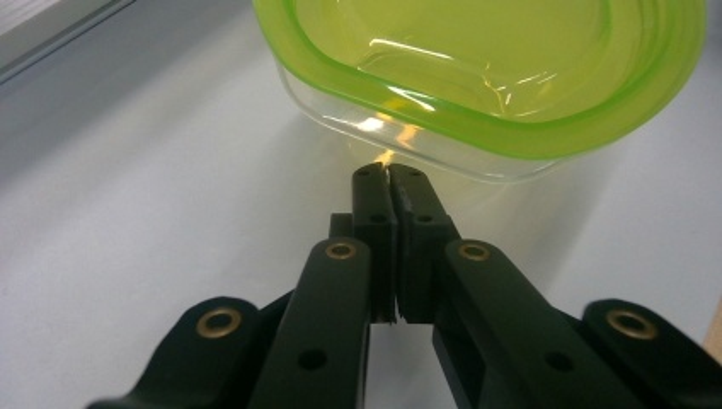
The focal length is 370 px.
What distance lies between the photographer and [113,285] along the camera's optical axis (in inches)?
4.55

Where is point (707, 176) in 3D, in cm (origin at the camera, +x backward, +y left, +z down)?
(-14.2, -13.4, -1.1)

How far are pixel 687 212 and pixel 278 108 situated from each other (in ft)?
0.521

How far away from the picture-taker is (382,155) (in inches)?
5.12

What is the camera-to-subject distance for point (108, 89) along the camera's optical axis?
0.472 ft

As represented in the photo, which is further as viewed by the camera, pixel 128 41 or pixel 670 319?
pixel 128 41

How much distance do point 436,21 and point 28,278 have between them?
17.4 centimetres

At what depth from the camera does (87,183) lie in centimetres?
12.8

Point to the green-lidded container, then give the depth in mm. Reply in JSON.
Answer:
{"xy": [511, 77], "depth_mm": 149}

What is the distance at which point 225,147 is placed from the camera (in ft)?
0.449

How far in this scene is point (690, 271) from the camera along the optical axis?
0.417 ft

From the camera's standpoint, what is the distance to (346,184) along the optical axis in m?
0.134

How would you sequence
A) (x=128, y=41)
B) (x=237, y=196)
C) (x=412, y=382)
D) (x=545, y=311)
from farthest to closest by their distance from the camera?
(x=128, y=41) → (x=237, y=196) → (x=412, y=382) → (x=545, y=311)

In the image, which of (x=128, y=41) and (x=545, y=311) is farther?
(x=128, y=41)

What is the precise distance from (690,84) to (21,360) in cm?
26.5

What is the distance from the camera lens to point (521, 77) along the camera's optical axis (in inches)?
5.89

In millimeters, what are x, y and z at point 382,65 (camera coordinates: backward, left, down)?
(-149, -9, -56)

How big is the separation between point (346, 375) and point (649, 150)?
0.157 meters
